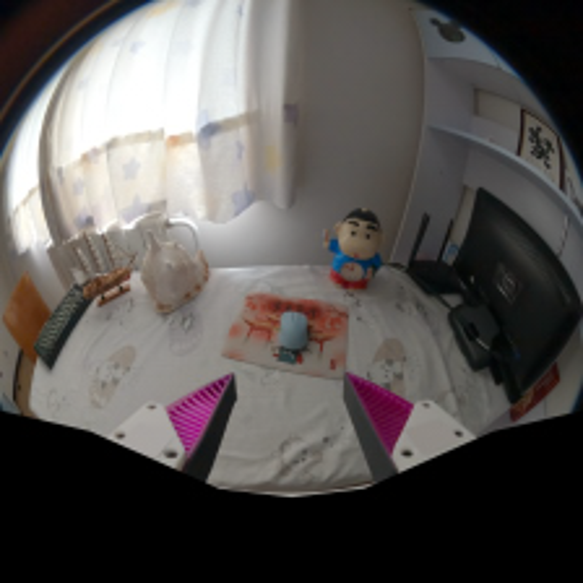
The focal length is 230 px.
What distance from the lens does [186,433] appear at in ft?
0.251

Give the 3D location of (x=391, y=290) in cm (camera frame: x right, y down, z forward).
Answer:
(29.9, -0.1, 63.7)

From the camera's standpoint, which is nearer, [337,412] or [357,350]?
[337,412]

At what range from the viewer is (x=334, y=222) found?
0.822 m

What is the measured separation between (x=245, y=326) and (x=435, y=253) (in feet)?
3.066

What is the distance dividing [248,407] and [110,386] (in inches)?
12.68

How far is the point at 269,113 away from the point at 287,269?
493 mm

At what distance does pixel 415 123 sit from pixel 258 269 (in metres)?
0.765

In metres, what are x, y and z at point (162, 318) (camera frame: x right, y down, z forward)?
(-0.322, 0.070, 0.501)

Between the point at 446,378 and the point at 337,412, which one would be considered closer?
the point at 337,412

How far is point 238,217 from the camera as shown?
786mm

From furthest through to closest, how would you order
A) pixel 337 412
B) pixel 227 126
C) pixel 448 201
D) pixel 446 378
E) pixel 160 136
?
pixel 448 201
pixel 160 136
pixel 227 126
pixel 446 378
pixel 337 412

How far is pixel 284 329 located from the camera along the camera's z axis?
1.553ft

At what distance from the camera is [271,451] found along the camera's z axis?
314 mm

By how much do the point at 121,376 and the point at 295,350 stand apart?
40.6 centimetres

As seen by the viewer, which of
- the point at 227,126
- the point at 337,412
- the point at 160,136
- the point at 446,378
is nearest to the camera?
the point at 337,412

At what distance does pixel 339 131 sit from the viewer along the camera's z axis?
588 mm

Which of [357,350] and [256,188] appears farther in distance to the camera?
[256,188]

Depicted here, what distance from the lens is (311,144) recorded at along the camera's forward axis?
61.8cm

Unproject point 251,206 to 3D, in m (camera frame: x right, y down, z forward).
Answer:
(-0.144, -0.296, 0.760)

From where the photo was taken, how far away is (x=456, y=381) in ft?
1.347

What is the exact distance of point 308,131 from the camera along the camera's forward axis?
0.587 meters

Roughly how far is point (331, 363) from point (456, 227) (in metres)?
0.886
